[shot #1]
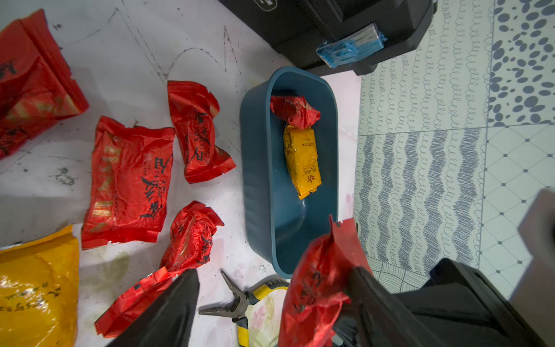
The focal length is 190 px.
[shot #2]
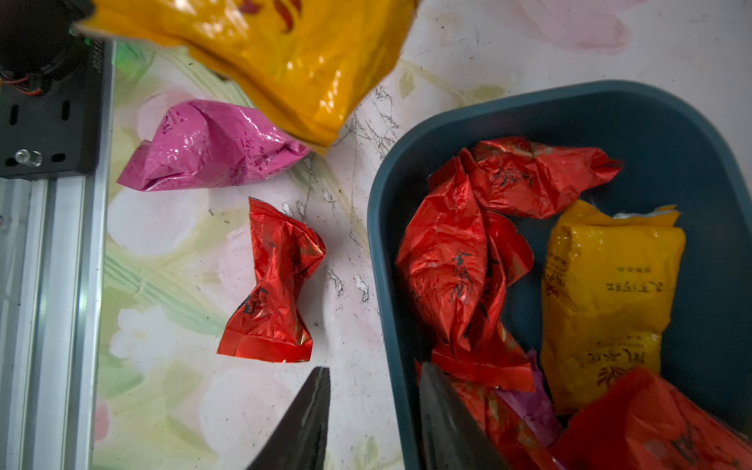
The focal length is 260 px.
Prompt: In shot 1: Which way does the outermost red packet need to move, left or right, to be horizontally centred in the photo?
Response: right

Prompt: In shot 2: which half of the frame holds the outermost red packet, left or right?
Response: right

